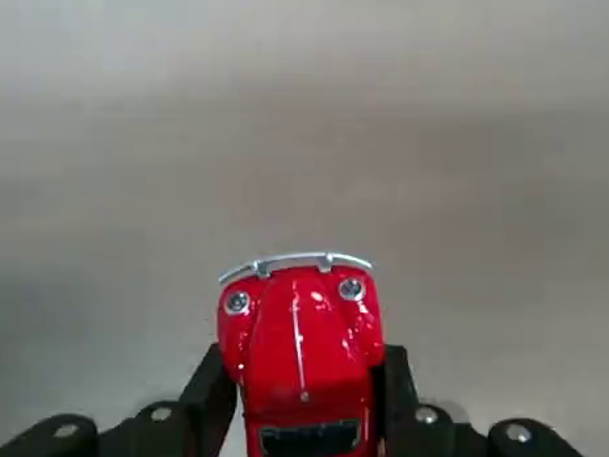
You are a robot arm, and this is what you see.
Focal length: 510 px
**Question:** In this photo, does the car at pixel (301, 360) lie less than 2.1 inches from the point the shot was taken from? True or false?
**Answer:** False

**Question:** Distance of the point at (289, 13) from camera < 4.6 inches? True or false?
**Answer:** False

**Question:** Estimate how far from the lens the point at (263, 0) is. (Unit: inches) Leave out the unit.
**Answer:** 9.8

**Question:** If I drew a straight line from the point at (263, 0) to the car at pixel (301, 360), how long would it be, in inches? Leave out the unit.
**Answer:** 7.5

